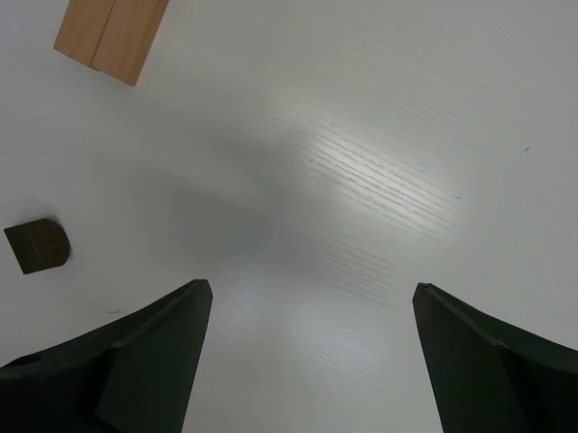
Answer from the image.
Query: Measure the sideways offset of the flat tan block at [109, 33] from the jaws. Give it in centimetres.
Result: left: 12.9
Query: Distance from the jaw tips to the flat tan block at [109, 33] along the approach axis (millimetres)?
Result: 178
